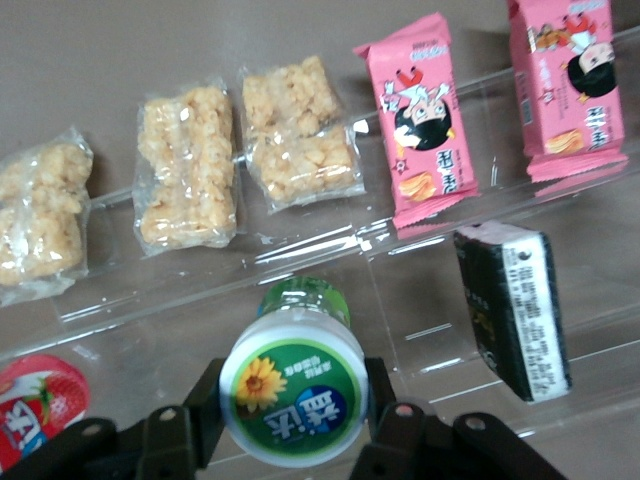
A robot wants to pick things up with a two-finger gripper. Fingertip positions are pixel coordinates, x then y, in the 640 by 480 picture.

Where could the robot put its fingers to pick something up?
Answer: [[435, 332], [571, 269]]

